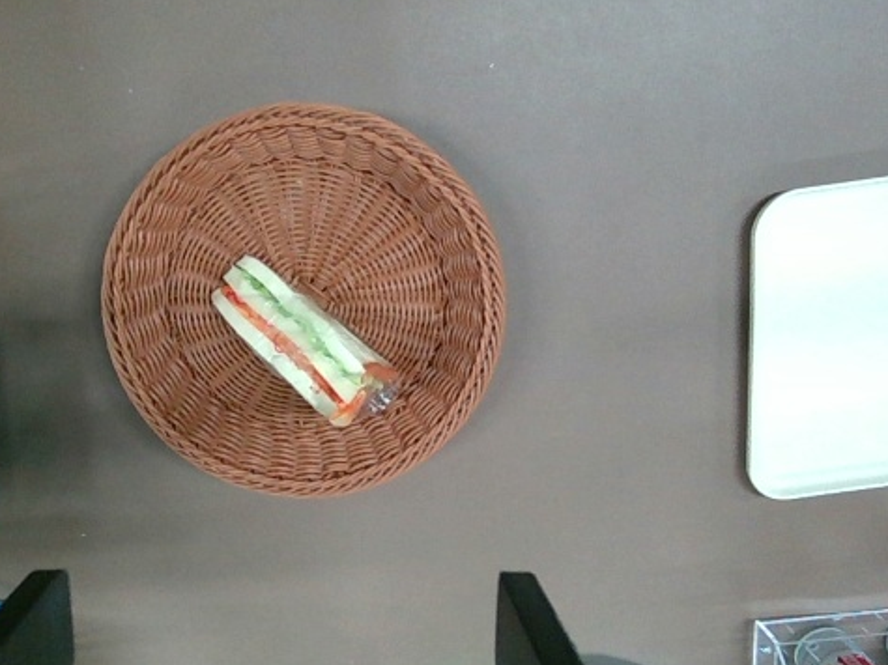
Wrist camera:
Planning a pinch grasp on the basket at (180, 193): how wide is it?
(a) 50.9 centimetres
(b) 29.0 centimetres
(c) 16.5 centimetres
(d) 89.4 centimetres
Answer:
(b)
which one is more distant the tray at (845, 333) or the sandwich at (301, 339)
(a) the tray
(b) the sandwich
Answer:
(a)
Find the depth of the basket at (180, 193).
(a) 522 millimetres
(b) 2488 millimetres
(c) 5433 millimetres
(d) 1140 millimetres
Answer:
(a)
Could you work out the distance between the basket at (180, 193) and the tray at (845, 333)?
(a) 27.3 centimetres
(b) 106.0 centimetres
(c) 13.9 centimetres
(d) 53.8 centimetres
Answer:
(d)
